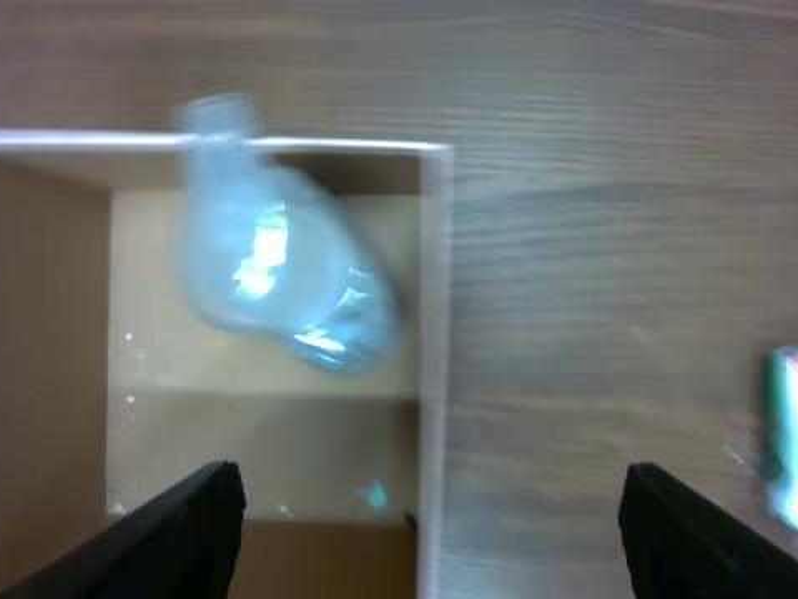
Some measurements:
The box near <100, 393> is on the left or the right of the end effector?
left
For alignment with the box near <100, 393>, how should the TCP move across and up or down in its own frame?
left: 0.179 m, down: 0.100 m
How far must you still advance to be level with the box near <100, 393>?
0.174 m
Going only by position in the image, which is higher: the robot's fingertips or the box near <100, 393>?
the box near <100, 393>
